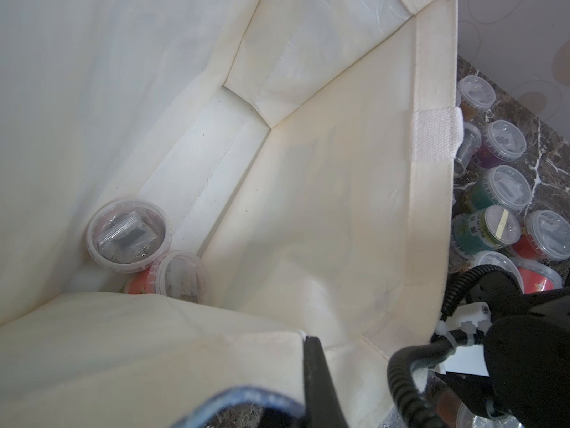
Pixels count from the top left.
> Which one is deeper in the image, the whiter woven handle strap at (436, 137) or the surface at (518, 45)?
the surface at (518, 45)
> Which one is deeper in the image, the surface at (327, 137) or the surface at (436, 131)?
the surface at (327, 137)
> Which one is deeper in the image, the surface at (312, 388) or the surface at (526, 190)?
the surface at (526, 190)
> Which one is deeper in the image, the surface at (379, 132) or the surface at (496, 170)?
the surface at (496, 170)
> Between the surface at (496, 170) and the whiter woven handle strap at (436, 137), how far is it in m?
0.287 m
